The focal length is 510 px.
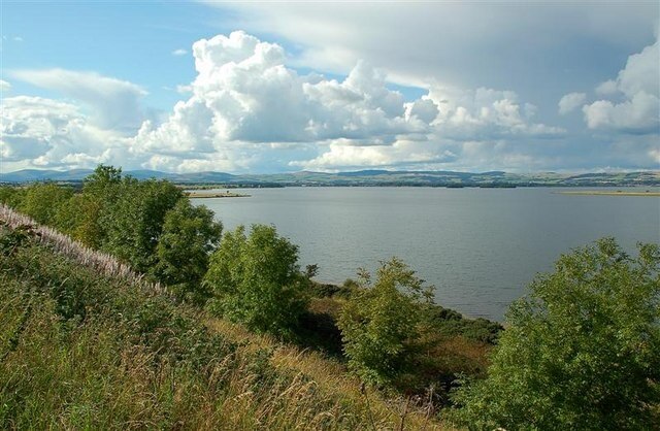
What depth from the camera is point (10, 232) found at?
931 cm

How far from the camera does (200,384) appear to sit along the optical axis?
17.7 ft

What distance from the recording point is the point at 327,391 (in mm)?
7074

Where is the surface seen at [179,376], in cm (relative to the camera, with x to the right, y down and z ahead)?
(-162, 175, 555)

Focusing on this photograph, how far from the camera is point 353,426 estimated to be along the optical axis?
233 inches

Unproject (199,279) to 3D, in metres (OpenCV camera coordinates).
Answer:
(-10.45, 5.16, 41.06)

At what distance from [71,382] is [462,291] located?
49.7 meters

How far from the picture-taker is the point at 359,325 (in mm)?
30984

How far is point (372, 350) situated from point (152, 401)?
25404 mm

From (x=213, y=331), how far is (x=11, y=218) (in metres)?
8.58

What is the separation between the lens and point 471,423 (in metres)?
18.4

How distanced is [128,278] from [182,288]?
2771 cm

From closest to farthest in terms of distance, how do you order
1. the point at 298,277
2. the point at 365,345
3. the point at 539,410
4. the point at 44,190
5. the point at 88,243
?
the point at 539,410 < the point at 365,345 < the point at 298,277 < the point at 88,243 < the point at 44,190

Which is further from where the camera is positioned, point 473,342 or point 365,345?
point 473,342

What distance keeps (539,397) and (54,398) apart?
683 inches

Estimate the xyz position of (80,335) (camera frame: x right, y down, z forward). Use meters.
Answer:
(-2.82, 1.36, 5.81)

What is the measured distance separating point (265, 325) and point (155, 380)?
98.6 ft

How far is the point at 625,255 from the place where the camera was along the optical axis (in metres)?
21.7

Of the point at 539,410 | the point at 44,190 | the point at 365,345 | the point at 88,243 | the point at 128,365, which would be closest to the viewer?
the point at 128,365

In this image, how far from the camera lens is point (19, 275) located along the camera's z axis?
7566 mm

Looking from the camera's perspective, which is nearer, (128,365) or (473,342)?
(128,365)

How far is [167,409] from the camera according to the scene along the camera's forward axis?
4.64 m

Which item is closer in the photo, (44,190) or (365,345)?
(365,345)
